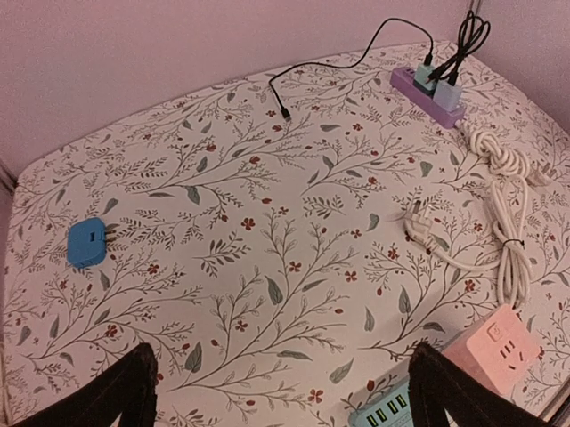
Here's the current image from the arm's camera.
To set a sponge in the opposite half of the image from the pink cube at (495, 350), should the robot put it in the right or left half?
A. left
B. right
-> A
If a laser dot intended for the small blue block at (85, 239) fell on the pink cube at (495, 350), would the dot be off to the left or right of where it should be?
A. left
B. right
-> B
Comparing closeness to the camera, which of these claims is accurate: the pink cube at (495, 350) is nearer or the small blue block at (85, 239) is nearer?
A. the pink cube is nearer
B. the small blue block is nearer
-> A
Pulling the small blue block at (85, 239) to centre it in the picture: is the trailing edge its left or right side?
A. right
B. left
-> B
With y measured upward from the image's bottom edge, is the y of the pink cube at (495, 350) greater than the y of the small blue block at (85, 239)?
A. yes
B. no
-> B
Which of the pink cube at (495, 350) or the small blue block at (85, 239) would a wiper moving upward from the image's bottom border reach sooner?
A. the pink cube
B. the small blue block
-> A
